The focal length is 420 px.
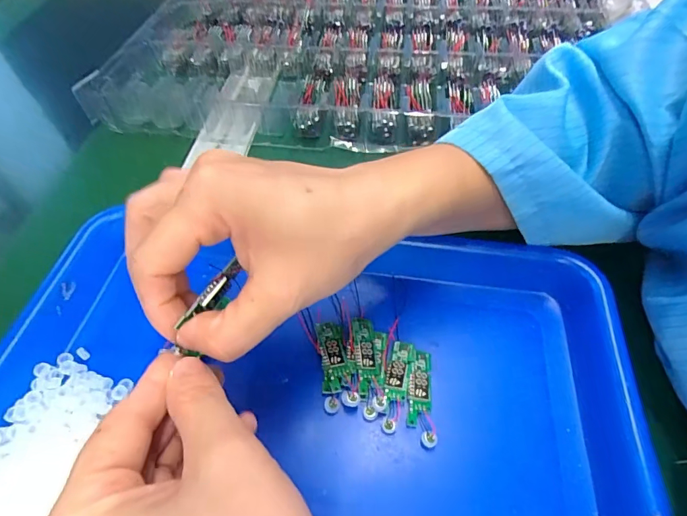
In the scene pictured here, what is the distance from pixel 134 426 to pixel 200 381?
0.03 metres

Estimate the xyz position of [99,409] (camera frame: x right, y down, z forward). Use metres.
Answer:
(-0.128, 0.080, 0.222)

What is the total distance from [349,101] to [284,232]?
0.858 ft

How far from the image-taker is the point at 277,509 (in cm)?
11.6

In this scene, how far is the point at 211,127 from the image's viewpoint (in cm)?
37.6

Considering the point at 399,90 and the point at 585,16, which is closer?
the point at 399,90

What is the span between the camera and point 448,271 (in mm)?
274

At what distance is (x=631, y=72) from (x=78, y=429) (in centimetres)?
33.8

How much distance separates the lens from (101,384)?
232mm

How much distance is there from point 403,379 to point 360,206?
0.11 metres

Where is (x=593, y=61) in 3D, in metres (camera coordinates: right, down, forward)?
(0.139, -0.110, 0.235)

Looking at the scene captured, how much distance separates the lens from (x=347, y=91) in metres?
0.39

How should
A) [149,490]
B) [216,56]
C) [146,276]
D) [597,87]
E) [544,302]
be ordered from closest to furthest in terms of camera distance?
1. [149,490]
2. [146,276]
3. [597,87]
4. [544,302]
5. [216,56]

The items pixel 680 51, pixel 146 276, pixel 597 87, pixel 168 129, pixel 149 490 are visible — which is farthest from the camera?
pixel 168 129

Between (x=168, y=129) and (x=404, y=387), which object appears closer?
(x=404, y=387)

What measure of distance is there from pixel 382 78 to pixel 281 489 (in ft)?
1.23

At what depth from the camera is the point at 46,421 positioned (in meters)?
0.21

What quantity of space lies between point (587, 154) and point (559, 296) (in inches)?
3.35

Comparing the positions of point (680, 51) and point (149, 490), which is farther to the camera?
point (680, 51)

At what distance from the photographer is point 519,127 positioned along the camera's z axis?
0.22 meters

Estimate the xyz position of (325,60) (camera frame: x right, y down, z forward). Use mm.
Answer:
(-18, -195, 416)

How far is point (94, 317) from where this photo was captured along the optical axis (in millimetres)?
259

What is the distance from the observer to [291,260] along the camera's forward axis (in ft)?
0.53
